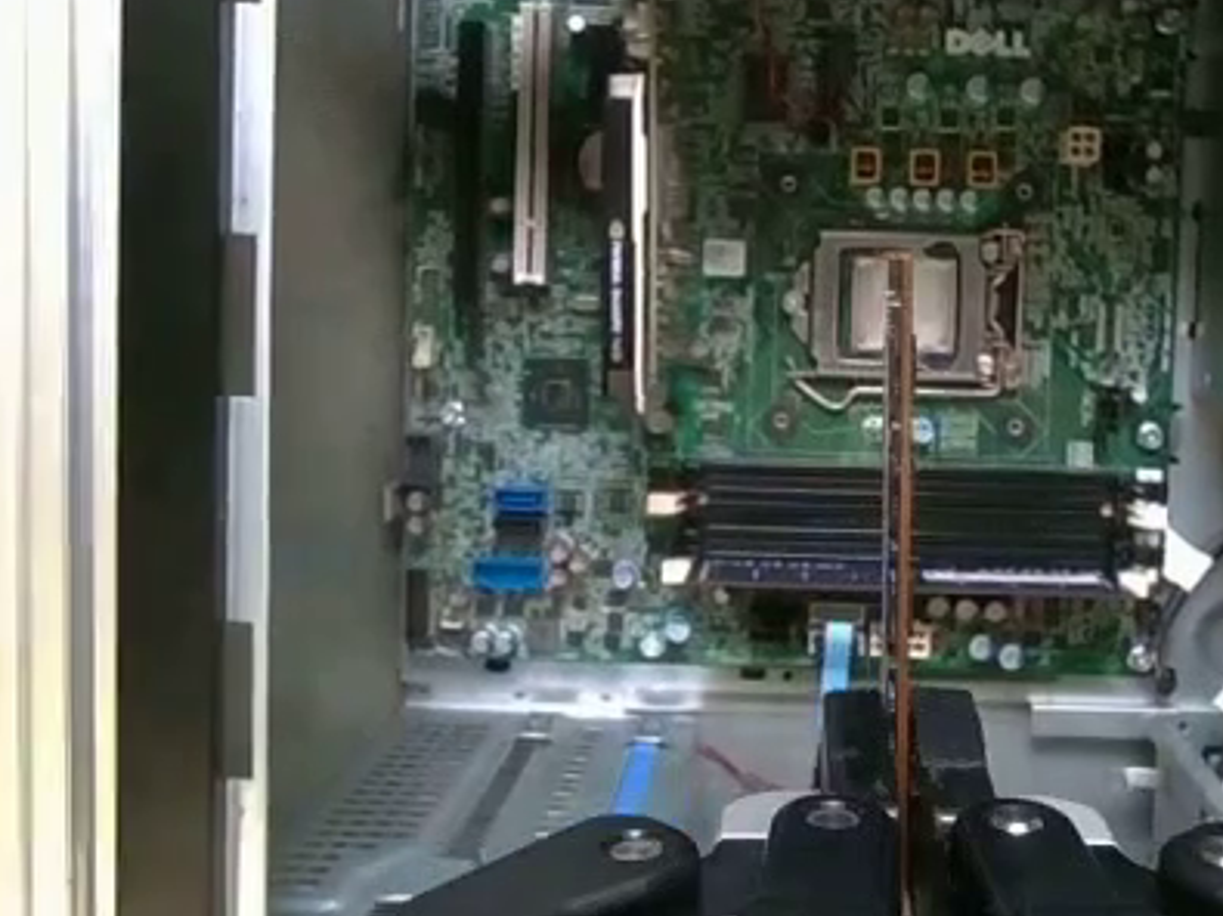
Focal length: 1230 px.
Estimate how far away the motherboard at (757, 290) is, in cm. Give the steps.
Actual size ≈ 24.4 cm
Opposite edges: (411, 275), (1175, 310)
Size in pixels = √((1175 - 411)² + (310 - 275)²) = 765 px
Distance from the camera = focal length · actual size / size in pixels = 1230 · 24.4 / 765 = 39.2 cm
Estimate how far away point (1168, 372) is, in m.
0.392
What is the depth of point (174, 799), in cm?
23.9
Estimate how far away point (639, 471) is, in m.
0.394
